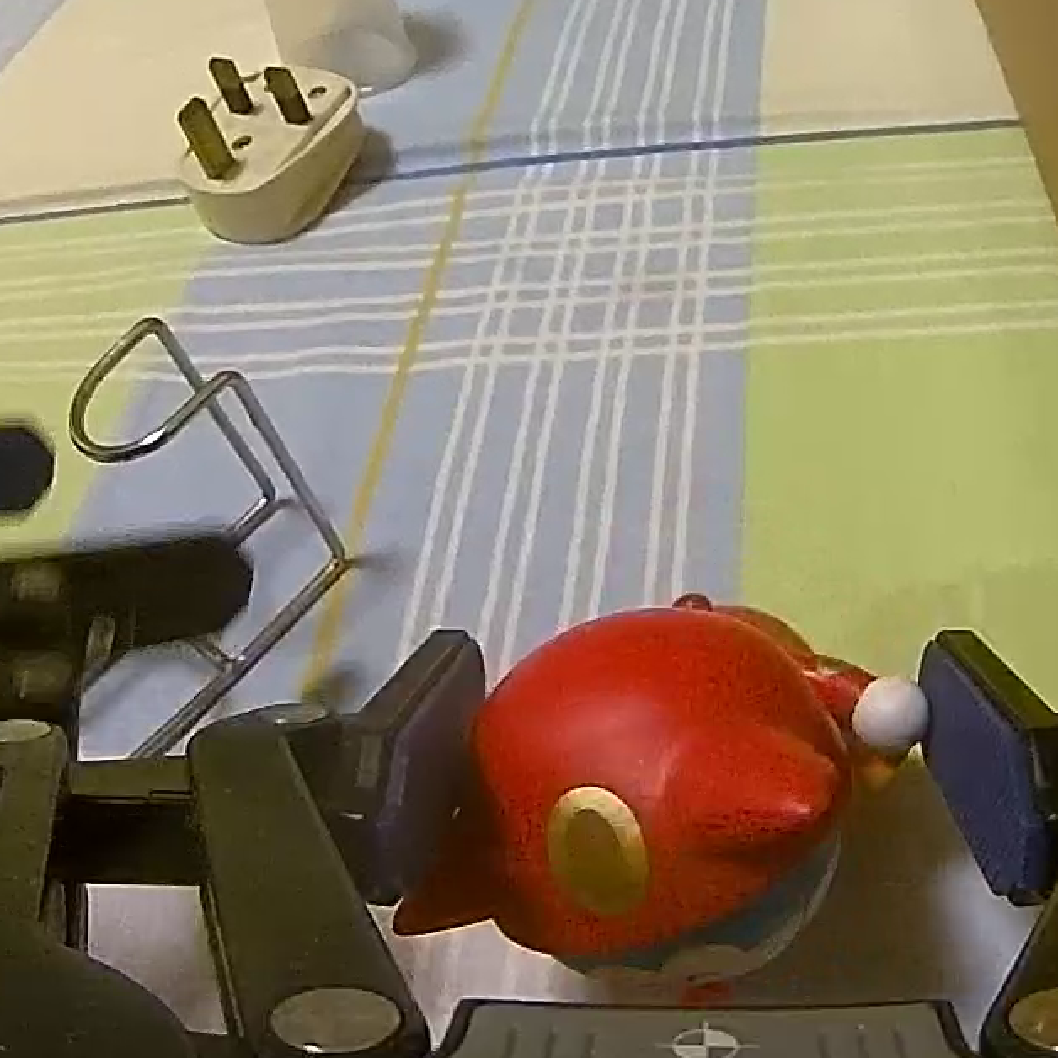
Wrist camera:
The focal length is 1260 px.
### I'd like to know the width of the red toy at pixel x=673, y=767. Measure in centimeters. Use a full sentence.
The physical width of the red toy at pixel x=673, y=767 comes out to 3.8 cm.

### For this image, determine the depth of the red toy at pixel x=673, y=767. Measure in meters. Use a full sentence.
Seen from the camera, the red toy at pixel x=673, y=767 lies at a depth of 0.112 m.

